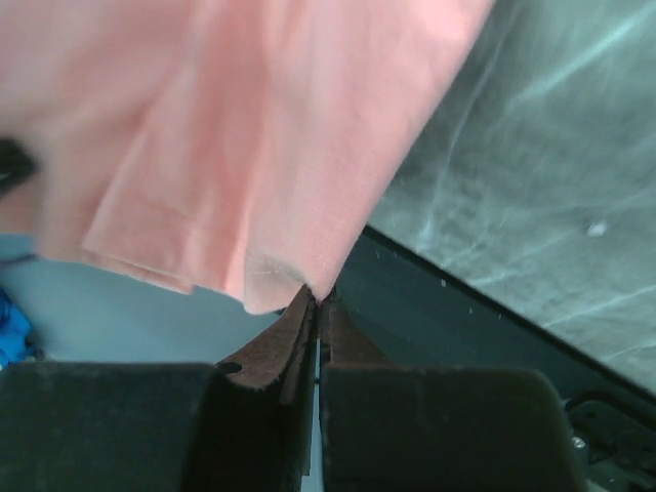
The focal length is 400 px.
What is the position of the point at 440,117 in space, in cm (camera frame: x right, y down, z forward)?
(5.7, -6.9, 21.9)

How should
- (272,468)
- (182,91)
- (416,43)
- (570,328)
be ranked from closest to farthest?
(272,468), (416,43), (182,91), (570,328)

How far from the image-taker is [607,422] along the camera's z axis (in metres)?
0.264

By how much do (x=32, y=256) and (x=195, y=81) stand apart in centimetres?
42.8

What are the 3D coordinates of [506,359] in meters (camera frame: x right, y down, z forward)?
(0.118, 0.080, 0.278)

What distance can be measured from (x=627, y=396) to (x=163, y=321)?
1.349 feet

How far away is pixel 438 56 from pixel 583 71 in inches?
3.02

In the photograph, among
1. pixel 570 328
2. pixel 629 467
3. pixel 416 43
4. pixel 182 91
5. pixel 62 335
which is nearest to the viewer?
pixel 416 43

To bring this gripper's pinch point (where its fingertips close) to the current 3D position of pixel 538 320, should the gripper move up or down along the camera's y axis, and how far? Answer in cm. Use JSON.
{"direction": "down", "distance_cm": 3.0}

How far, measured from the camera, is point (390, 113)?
0.168m

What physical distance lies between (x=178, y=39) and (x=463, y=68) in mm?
137

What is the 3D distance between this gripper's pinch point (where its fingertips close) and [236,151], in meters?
0.089

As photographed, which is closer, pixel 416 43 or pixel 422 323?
pixel 416 43

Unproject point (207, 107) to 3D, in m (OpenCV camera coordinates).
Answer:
(-0.061, -0.065, 0.190)

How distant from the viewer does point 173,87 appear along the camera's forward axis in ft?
0.598

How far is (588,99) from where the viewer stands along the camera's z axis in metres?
0.188

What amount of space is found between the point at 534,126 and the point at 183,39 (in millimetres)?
174

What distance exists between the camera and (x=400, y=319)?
0.980ft

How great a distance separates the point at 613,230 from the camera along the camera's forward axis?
21.2cm

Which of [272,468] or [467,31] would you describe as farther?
[467,31]

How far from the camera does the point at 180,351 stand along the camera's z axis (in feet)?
1.459

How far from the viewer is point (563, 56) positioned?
7.24 inches

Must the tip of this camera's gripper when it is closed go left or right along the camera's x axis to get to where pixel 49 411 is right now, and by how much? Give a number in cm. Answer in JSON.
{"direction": "left", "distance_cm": 1.7}

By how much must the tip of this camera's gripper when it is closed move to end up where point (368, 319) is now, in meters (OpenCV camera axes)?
(0.030, 0.039, 0.161)

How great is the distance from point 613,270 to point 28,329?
0.726 meters

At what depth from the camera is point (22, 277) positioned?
20.35 inches
